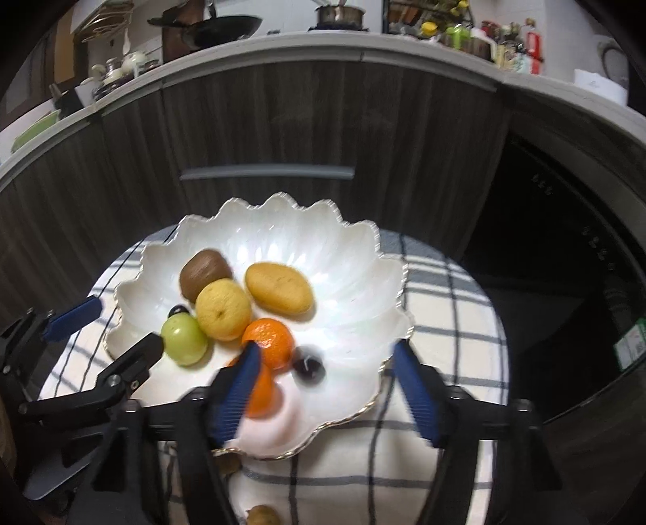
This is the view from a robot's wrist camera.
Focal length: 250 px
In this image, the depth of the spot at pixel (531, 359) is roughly 41 cm.
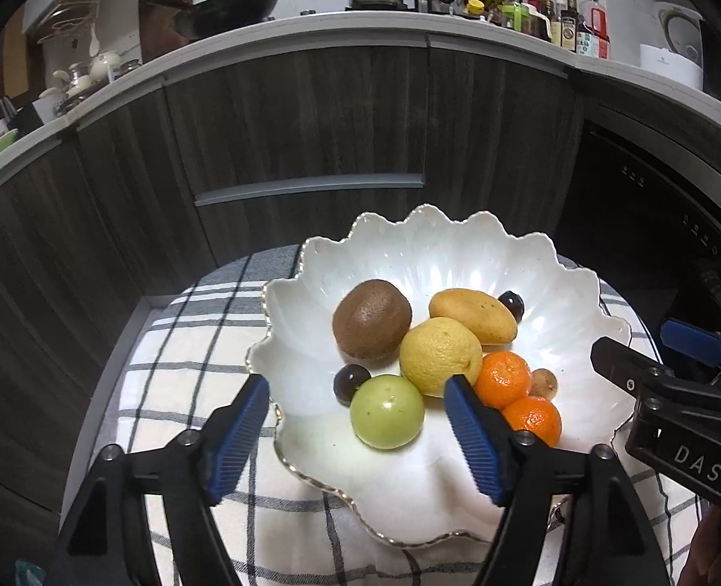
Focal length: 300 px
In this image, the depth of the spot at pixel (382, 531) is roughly 10 cm.
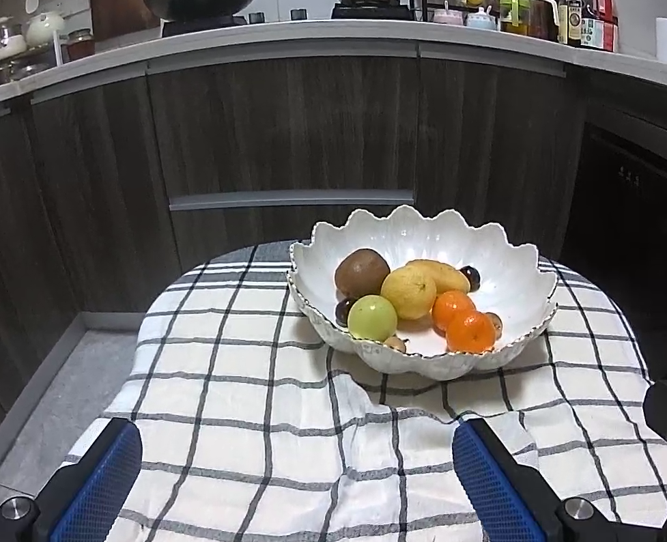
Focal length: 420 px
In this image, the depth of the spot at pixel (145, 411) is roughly 33 cm.
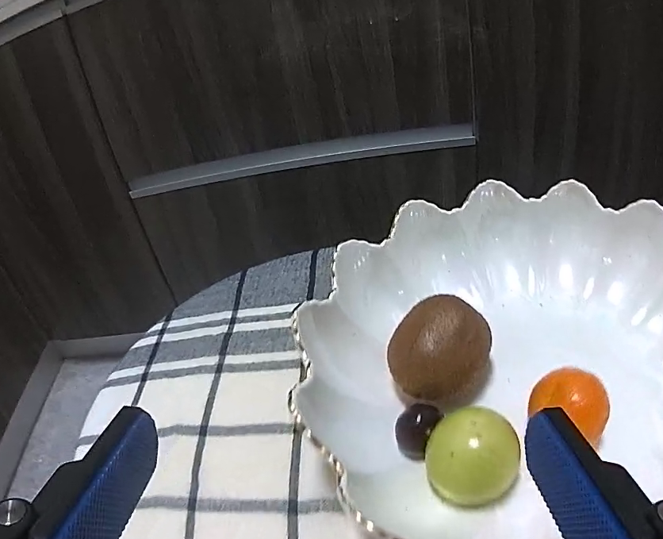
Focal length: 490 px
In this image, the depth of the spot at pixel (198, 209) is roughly 82 cm.
